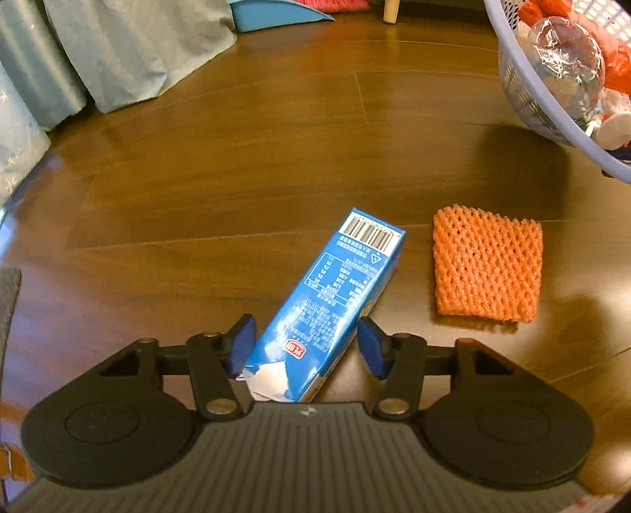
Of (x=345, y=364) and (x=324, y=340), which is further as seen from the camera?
(x=345, y=364)

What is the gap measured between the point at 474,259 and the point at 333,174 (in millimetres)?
147

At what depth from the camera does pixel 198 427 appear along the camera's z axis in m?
0.054

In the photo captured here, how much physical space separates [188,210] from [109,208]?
12.8cm

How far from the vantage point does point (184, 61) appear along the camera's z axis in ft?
1.519

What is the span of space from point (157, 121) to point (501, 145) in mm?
473

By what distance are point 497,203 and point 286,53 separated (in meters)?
0.430

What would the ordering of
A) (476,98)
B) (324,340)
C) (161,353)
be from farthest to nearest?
(476,98) > (324,340) > (161,353)

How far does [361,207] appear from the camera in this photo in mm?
246

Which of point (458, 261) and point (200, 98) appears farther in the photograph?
point (200, 98)

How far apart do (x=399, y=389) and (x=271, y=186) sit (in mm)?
234

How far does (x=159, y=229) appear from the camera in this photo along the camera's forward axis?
0.267 m

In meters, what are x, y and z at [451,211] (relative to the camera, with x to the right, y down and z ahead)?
(0.108, -0.035, 0.211)

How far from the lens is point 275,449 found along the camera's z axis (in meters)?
0.049

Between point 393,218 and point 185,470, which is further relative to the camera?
point 393,218

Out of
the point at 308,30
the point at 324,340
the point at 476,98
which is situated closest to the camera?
the point at 324,340

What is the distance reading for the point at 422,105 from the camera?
310mm

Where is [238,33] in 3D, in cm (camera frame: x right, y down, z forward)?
(-18.1, -54.5, 56.2)

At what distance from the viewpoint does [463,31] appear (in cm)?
45.5

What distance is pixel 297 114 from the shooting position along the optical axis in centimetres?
32.8

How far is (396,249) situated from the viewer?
0.164m

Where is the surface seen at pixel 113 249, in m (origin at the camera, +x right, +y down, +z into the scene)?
(-0.210, -0.007, 0.265)

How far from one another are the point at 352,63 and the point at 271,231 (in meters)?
0.325
